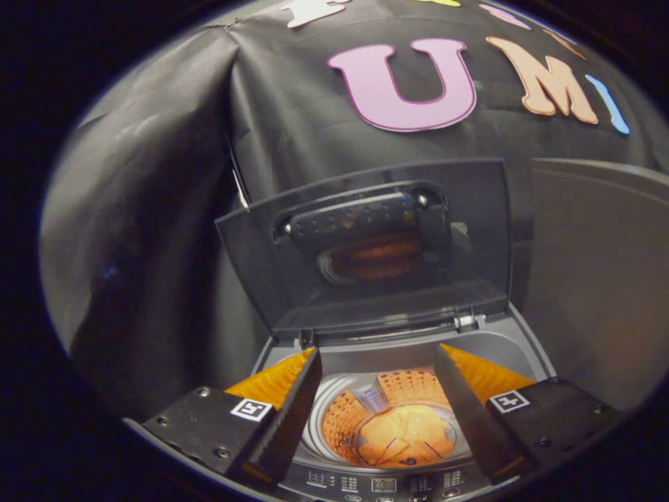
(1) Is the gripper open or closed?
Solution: The gripper is open.
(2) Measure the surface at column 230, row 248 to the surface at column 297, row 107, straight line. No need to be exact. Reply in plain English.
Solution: The estimated distance from the surface at column 297, row 107 to the surface at column 230, row 248 is 38 cm.
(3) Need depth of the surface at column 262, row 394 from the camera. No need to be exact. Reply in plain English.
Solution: The camera is separated from the surface at column 262, row 394 by 8 cm.
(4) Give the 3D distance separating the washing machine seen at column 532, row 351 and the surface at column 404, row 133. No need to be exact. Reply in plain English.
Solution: The distance from the washing machine seen at column 532, row 351 to the surface at column 404, row 133 is 47 cm.
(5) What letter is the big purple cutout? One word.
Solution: U
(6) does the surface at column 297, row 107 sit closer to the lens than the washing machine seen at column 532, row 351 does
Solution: No
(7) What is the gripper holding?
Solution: The gripper isn't holding anything.
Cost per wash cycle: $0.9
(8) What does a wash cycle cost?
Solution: $0.9 per cycle
